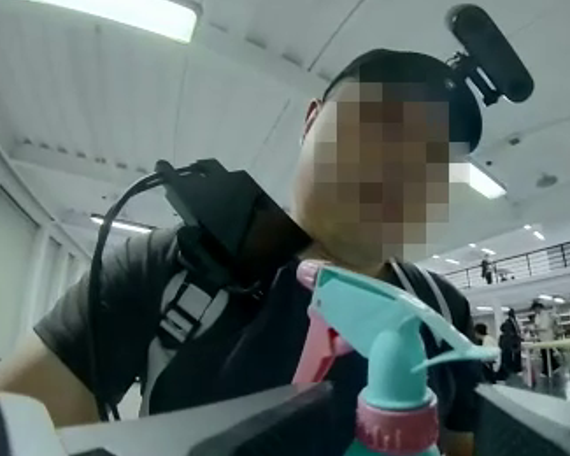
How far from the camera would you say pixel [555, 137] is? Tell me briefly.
That's 1.40 meters.
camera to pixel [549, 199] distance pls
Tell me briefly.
Depth: 1.98 meters.
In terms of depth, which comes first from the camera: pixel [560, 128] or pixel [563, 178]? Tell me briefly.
I'd say pixel [560, 128].
